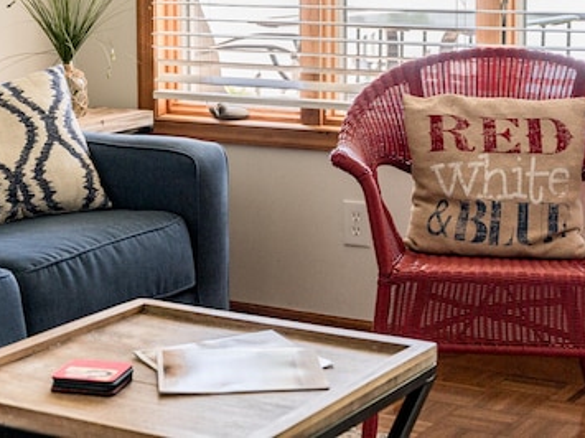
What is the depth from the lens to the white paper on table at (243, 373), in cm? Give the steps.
Opposite edges: (156, 375), (326, 372)
Real size across the view ≈ 26.5 cm
Size in the image = sqrt((326 - 156)^2 + (375 - 372)^2) = 170 px
Focal length ≈ 1450 px
Depth = focal length * real size / size in the image = 1450 * 26.5 / 170 = 226.0 cm
